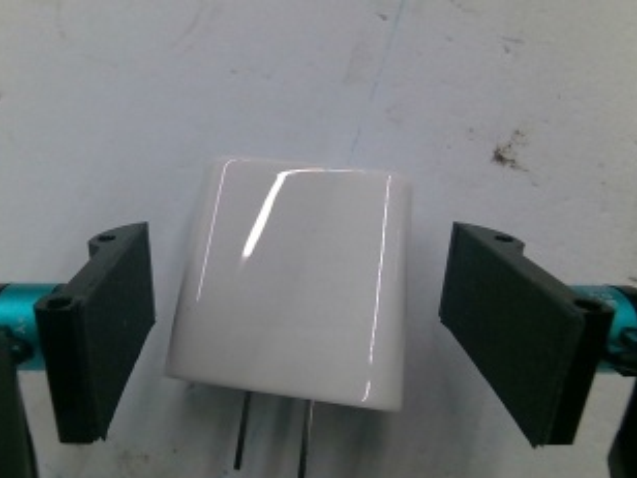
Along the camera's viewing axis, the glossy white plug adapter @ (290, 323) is 9.0 cm out.
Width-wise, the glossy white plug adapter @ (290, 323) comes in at 4.5 cm.
